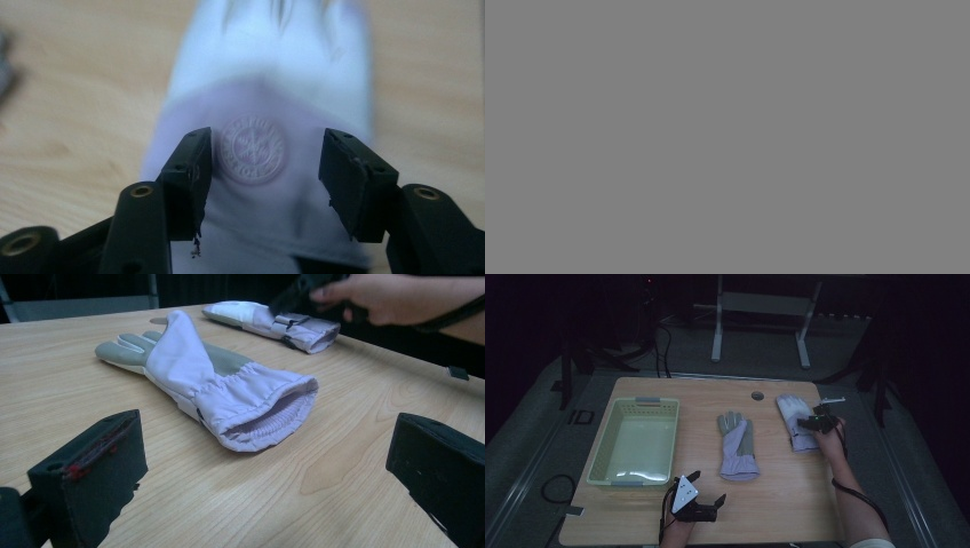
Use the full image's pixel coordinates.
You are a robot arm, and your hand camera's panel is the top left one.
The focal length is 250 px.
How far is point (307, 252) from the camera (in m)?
0.095
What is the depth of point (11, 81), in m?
0.176
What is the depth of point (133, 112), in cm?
15.9
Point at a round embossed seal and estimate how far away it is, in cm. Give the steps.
Position in the image: (252, 150)
Edges: (250, 117), (250, 185)
Apparent size = 185 - 117 = 68 px
Physical size: about 2.9 cm
Distance from the camera = focal length * physical size / apparent size = 250 * 2.9 / 68 = 10.7 cm
